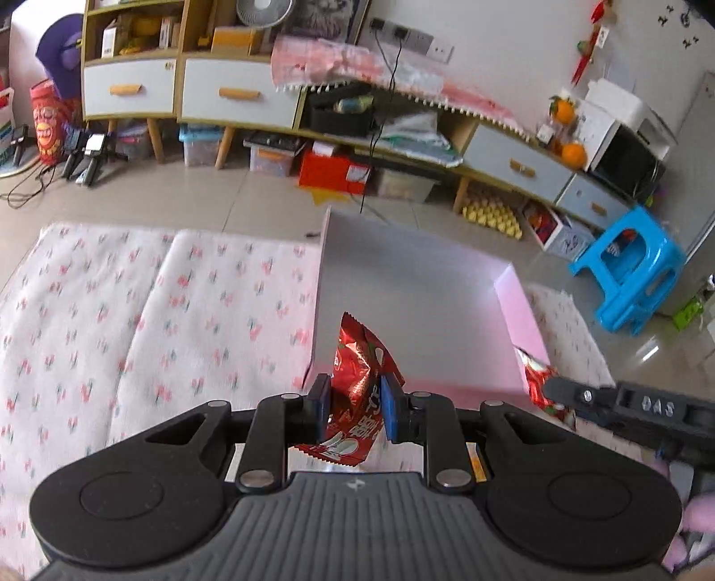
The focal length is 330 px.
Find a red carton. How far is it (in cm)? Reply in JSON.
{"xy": [333, 172], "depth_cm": 100.8}
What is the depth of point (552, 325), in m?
0.414
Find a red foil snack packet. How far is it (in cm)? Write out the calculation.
Location: (357, 357)
Endpoints: (333, 463), (377, 337)
Size in the image = √((377 − 333)² + (463 − 337)²) = 133 px
Actual size ≈ 6.2 cm
Depth = focal length × actual size / size in the image = 330 × 6.2 / 133 = 15.4 cm
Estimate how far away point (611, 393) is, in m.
0.135
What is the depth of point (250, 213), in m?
0.892
